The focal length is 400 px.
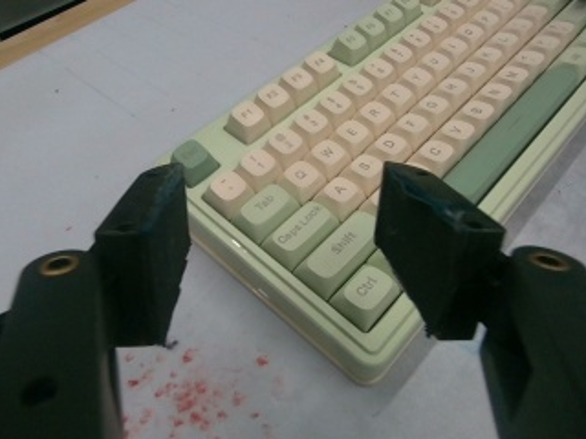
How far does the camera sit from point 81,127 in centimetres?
26.6

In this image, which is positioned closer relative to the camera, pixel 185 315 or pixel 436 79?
pixel 185 315

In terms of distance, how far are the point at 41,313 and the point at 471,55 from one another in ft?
0.834

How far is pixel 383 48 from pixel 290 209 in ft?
0.436

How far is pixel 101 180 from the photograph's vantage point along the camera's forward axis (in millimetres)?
233

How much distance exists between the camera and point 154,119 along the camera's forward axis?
0.266 metres

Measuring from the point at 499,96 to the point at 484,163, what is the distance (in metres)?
0.048

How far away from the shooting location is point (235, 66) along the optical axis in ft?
0.974

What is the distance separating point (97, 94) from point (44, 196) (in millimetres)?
100

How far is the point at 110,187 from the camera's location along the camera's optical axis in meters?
0.229

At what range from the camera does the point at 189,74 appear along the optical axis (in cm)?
29.5

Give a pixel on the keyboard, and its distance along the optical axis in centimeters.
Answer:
(385,117), 20.6 centimeters

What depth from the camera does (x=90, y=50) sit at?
0.326m

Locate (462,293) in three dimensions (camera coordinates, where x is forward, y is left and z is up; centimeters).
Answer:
(8.3, -3.4, -1.5)

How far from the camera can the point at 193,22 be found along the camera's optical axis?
34.2 cm

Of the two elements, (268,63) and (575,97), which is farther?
(268,63)

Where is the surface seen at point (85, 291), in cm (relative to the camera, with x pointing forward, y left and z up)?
(6.6, 3.6, -1.3)

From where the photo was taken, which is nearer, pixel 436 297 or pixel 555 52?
pixel 436 297
